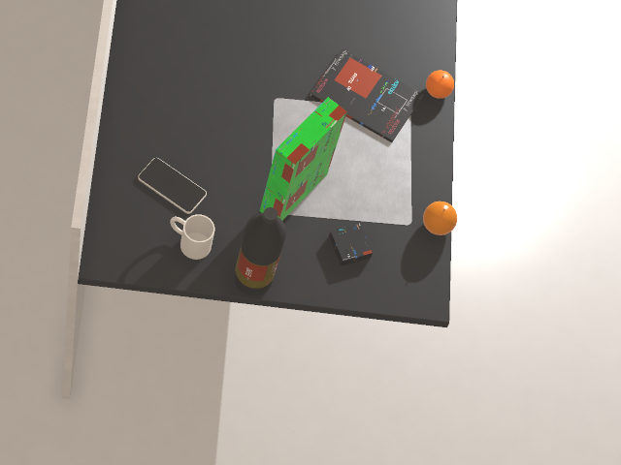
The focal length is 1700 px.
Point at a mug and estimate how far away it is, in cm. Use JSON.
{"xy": [195, 235], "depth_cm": 383.7}
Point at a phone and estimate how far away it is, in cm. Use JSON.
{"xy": [172, 185], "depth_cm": 388.3}
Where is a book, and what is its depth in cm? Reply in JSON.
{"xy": [367, 95], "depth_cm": 407.2}
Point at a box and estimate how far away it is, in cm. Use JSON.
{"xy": [303, 159], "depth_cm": 366.5}
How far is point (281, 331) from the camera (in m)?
4.527
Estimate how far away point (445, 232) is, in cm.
389.5
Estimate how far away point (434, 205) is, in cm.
389.4
